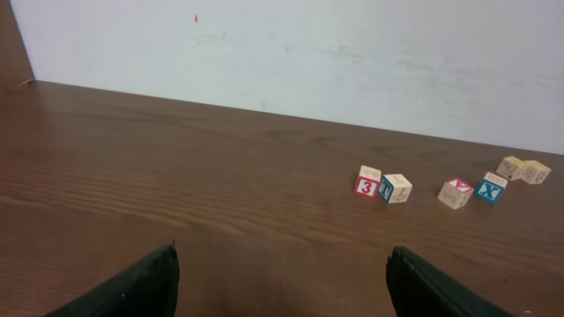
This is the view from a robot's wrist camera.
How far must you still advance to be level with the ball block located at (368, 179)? approx. 26.8 cm
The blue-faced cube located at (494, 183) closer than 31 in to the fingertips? yes
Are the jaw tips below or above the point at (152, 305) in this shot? above
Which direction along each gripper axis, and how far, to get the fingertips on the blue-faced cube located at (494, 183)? right: 31.0 cm, down: 14.4 cm, forward: 28.8 cm
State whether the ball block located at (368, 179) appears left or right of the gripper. right
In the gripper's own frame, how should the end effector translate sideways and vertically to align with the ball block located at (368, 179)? right: 11.6 cm, down: 12.4 cm
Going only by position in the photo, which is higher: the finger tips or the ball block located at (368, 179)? the ball block located at (368, 179)
